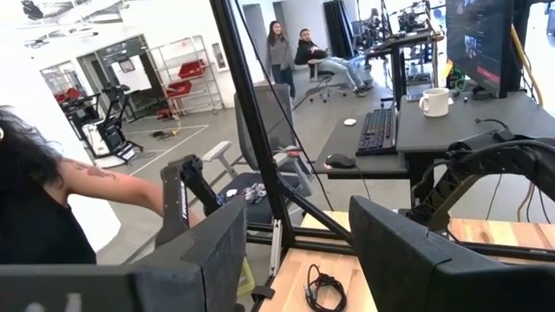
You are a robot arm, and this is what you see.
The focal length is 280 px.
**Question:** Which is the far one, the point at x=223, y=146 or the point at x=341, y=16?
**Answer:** The point at x=341, y=16.

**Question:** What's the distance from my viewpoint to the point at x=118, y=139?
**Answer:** About 464 centimeters.

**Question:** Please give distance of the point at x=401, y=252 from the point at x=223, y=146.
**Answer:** About 191 centimeters.

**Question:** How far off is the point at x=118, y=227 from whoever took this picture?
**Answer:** About 285 centimeters.

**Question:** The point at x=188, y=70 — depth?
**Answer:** About 545 centimeters.

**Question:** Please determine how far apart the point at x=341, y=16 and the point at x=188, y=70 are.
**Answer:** About 299 centimeters.

